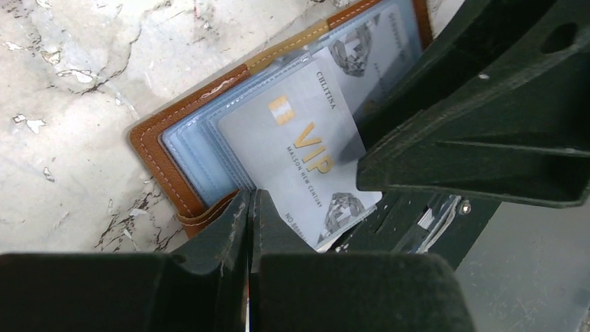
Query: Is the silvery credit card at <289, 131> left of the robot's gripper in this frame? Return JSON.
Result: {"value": false}
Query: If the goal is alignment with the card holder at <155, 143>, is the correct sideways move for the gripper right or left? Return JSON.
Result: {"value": "left"}
